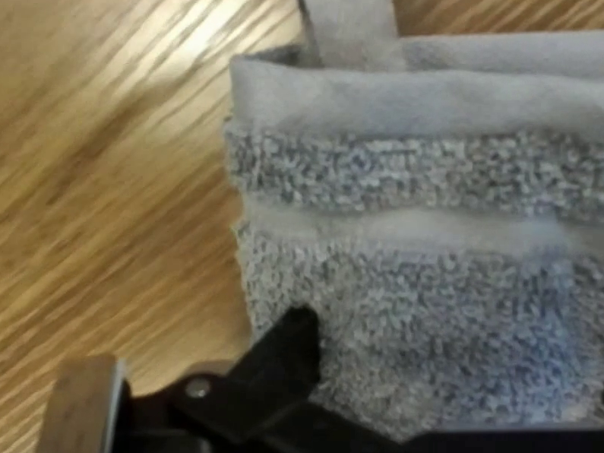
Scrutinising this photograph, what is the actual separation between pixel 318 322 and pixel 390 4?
0.281ft

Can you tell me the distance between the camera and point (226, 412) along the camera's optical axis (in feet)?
0.320

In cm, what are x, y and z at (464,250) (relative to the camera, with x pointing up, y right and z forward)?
(-0.6, 4.2, 14.1)

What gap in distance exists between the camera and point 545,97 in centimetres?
12.7

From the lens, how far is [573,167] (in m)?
0.129

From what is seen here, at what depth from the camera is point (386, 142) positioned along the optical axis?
13.9 cm

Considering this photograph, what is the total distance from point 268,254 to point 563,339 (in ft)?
0.262

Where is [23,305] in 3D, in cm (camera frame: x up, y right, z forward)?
(-2.6, -8.9, 19.2)

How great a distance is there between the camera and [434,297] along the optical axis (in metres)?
0.143

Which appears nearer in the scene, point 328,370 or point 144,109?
point 328,370

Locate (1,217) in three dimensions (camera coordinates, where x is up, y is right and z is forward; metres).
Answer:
(0.002, -0.092, 0.184)

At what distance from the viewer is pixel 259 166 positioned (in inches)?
5.86

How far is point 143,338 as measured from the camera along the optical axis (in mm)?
186

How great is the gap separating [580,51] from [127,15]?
0.117m

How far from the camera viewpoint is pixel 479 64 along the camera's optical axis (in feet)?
0.444

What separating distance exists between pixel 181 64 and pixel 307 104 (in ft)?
0.132

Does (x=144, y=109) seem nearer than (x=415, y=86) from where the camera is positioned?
No

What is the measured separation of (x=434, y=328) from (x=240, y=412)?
0.220 feet

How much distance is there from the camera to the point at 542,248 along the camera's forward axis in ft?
0.449

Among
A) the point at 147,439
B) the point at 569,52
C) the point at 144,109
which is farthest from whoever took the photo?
the point at 144,109

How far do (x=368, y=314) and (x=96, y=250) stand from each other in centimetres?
8.8

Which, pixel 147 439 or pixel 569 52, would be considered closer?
pixel 147 439

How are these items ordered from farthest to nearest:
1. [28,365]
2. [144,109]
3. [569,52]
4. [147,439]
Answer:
[28,365] > [144,109] > [569,52] > [147,439]
